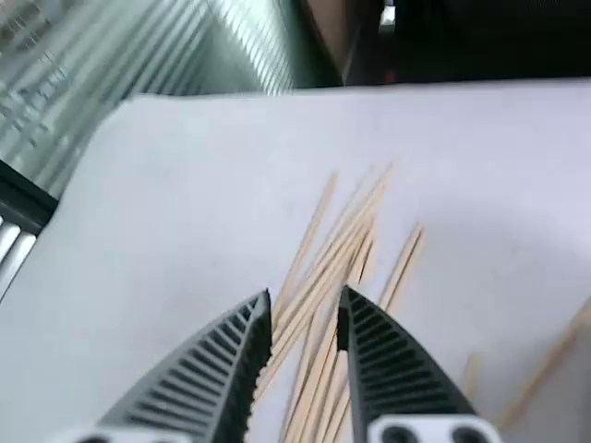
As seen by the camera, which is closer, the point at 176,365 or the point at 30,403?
the point at 176,365

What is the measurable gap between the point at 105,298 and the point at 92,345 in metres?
0.047

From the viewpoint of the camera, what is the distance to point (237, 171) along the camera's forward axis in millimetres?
448

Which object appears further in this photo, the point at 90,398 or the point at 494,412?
the point at 90,398

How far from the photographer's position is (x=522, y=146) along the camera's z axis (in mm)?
353

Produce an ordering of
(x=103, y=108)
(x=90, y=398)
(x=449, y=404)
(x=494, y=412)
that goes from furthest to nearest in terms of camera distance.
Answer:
(x=103, y=108)
(x=90, y=398)
(x=494, y=412)
(x=449, y=404)

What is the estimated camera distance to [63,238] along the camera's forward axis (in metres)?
0.488

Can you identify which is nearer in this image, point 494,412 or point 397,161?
point 494,412

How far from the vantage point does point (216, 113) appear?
20.08 inches

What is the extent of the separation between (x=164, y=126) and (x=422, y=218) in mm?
349

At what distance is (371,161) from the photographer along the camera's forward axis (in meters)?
0.396

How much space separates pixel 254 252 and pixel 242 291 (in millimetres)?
39

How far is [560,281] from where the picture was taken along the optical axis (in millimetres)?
289

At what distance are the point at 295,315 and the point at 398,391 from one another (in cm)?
26.0

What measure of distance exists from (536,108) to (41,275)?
0.532 meters

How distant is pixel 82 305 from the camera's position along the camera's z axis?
1.400ft

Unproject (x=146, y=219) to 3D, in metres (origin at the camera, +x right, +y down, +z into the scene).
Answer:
(-0.165, -0.005, 0.458)

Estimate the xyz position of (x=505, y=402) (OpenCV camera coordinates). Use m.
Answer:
(0.132, 0.113, 0.264)

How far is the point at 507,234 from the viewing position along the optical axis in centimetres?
31.8

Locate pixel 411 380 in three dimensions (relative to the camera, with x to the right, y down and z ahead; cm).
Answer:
(2.5, 3.4, 9.0)

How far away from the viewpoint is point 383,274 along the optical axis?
336 millimetres

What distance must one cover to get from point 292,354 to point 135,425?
0.258 meters

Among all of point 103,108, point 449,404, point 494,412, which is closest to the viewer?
point 449,404
